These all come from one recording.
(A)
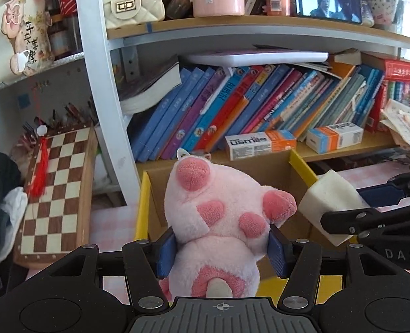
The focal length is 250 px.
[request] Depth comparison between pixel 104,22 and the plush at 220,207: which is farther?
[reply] I think pixel 104,22.
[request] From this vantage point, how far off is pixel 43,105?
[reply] It's roughly 25.0in from the lens.
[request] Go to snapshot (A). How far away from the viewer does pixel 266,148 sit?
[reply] About 19.6in.
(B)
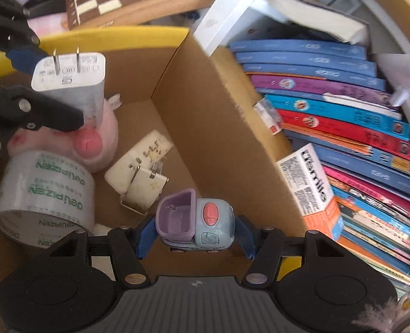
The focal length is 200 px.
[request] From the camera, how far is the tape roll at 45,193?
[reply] 3.7in.
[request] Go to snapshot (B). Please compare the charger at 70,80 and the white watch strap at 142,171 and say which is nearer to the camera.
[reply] Closer: the charger
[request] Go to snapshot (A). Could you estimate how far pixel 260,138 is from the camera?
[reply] Close to 19.9in.
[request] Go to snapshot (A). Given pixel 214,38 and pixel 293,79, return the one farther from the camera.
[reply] The farther one is pixel 214,38.
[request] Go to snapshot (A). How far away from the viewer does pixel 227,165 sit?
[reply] Somewhere near 15.0in.
